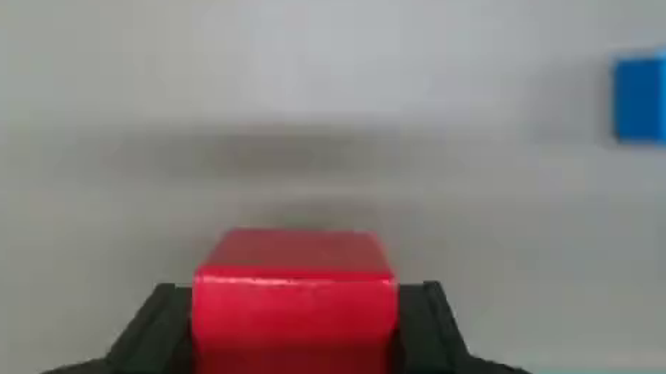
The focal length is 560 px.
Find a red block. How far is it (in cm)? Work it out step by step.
Location: (293, 308)
Edge pixels: (197, 345), (385, 349)
Span in pixels = √((385 − 197)² + (349 − 345)²) = 188 px
Real span ≈ 4.1 cm
Depth = focal length × real span ÷ span in pixels = 560 × 4.1 ÷ 188 = 12.2 cm
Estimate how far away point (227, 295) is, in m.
0.12
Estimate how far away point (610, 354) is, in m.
0.34
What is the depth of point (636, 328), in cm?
33.7
